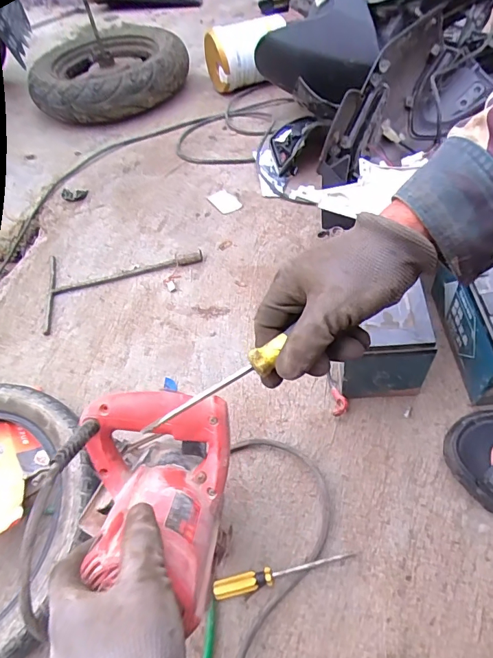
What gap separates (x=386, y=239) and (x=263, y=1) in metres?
1.493

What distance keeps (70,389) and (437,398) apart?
52.2 cm

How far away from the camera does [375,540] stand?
48.5cm

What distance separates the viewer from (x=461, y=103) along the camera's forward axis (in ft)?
2.481

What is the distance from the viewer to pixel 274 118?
0.947m

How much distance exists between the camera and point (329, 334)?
0.298 metres

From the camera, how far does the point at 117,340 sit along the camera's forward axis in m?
0.692

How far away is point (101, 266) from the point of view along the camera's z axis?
78.1cm

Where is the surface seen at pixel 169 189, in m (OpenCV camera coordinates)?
(-0.152, -0.274, 0.854)

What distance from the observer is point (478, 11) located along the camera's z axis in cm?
72.2

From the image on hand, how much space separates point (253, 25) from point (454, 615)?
114.1 cm

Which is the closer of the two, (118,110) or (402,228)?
(402,228)

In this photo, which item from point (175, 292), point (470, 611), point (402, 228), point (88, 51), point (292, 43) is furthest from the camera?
point (88, 51)

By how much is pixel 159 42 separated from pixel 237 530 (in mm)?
1105

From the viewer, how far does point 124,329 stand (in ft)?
2.303

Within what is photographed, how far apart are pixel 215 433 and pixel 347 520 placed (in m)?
0.216

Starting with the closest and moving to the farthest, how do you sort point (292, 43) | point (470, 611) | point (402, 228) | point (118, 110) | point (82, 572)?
point (402, 228) → point (82, 572) → point (470, 611) → point (292, 43) → point (118, 110)

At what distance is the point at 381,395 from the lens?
570 millimetres

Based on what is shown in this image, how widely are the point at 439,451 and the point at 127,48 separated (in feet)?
3.844

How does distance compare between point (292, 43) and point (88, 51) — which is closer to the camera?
point (292, 43)

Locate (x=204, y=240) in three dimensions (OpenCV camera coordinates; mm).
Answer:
(-74, -158, 774)

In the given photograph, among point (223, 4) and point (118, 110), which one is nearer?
point (118, 110)

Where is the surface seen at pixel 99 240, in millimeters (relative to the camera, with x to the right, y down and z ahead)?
(-277, -167, 819)
